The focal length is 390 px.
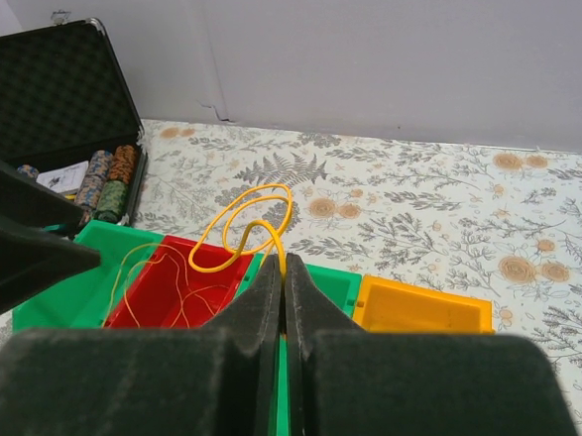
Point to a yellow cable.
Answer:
(253,220)

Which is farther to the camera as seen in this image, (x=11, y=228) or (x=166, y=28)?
(x=166, y=28)

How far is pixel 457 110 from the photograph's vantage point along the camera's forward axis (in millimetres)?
613

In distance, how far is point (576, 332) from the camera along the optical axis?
0.402 m

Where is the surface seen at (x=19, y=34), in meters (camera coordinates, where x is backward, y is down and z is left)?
(-0.598, -0.289, 0.426)

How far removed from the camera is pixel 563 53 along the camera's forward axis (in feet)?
1.673

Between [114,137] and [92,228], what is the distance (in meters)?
0.273

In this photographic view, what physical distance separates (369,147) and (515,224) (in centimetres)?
25.4

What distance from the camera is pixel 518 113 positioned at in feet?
1.926

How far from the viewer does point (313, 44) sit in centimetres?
61.0

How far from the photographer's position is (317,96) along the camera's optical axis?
2.217ft

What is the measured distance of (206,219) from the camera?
595 mm

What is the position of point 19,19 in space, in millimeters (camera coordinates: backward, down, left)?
(-751, -392, 535)

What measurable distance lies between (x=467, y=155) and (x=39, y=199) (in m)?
0.573

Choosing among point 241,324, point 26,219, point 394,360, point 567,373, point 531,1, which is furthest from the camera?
point 531,1

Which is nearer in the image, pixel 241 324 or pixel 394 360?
pixel 394 360

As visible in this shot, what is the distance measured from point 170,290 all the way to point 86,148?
39.5cm

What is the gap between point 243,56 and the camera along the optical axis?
2.186ft
